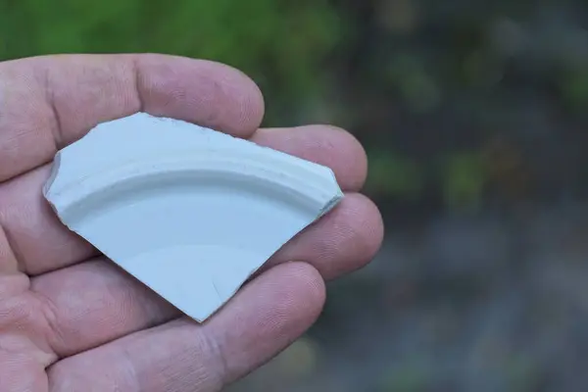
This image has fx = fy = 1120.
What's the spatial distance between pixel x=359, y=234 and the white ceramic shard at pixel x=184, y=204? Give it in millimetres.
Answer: 48 mm
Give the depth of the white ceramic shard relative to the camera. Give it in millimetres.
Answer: 301 mm
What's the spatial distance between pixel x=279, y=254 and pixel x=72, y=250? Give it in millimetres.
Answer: 55 mm
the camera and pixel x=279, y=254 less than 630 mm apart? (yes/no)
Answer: Yes
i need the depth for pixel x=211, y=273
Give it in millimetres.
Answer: 293 mm
